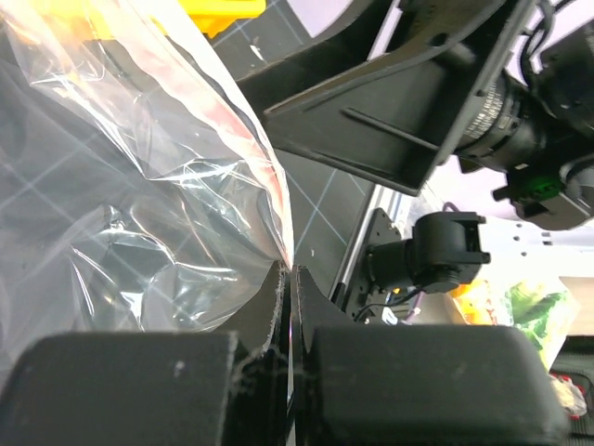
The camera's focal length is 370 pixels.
In camera coordinates, the spot at [259, 375] has a depth of 5 centimeters.
Along the camera's viewing axis, the spot at [482, 250] is 39 centimeters out.
Between the spot at [342, 115] and the spot at [109, 429], the nearer to the camera turns out to be the spot at [109, 429].
Relative to the camera, the spot at [559, 295] sits at a depth of 72 centimeters.
The estimated depth of the spot at [41, 154] from the camera is 23 centimeters.
From the viewpoint of this photo, the spot at [342, 272] is 46 centimeters away.
The straight-line distance between the spot at [482, 250] and the spot at [342, 115] is 31 centimeters.
